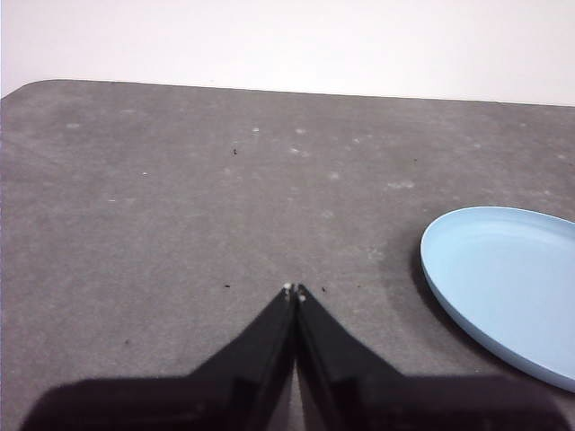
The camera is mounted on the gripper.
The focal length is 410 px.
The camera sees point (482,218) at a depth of 38.4 centimeters.
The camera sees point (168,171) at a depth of 45.1 centimeters.
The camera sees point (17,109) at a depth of 57.3 centimeters.
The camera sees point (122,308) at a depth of 27.8 centimeters.
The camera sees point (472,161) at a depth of 55.2 centimeters.
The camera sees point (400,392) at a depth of 5.4 centimeters.
